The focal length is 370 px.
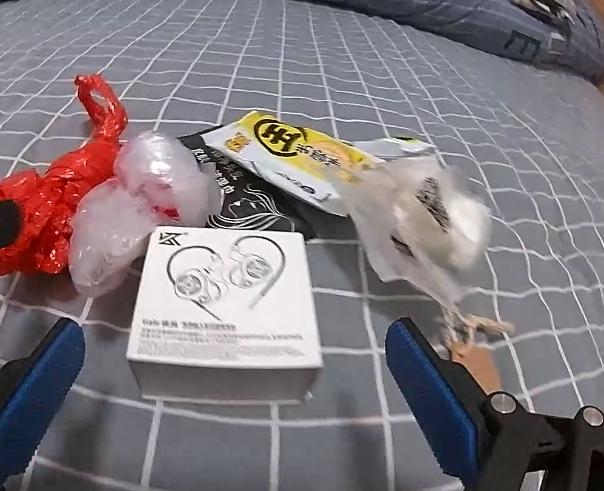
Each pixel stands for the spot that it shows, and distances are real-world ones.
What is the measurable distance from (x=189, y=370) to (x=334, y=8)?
0.81m

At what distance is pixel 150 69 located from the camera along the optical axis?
13.84 inches

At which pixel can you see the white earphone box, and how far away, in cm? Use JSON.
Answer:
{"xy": [229, 305], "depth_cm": 14.0}

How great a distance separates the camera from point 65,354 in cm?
8.7

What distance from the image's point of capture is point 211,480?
122 mm

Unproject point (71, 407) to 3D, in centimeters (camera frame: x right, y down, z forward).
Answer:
(-9.5, 7.2, 12.7)

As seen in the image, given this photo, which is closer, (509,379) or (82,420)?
(82,420)

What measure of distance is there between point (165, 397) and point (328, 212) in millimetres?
151

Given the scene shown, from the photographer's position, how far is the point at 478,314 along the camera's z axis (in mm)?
211

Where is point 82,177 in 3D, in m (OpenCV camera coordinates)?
(-0.117, -0.036, 0.173)

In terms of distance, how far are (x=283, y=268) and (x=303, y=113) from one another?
215 millimetres

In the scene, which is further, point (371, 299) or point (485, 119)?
point (485, 119)

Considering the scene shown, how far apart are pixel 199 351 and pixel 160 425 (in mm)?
45

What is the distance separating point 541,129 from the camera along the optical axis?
45.3 centimetres

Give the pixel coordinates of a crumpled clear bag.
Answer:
(139, 214)

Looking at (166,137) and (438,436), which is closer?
(438,436)

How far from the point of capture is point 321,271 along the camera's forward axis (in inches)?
8.42

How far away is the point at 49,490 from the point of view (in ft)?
0.32

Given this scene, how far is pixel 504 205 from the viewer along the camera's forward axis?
0.974 feet
